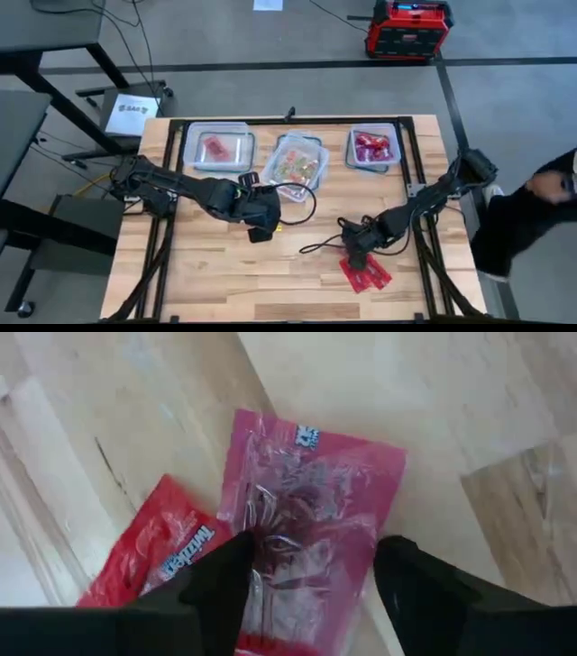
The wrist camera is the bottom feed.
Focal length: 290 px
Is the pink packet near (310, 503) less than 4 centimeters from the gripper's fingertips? Yes
